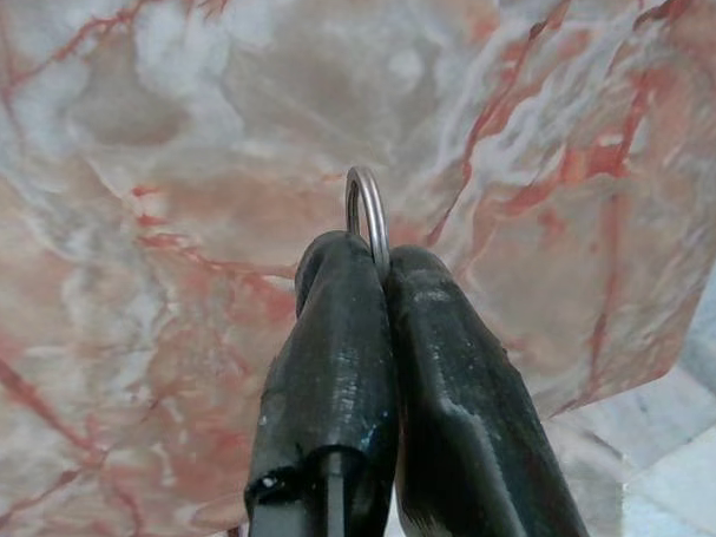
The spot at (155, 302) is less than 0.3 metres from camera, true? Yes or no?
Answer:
No
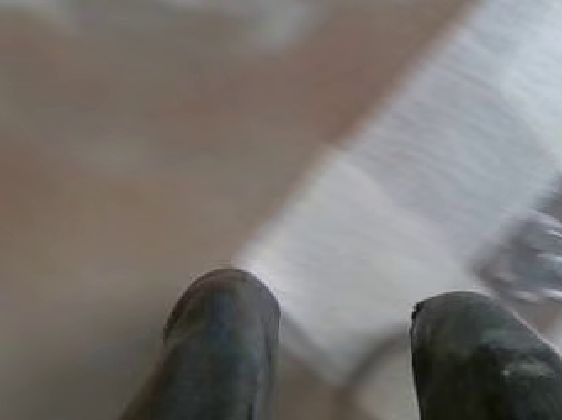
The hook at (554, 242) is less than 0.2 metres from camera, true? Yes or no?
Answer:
Yes
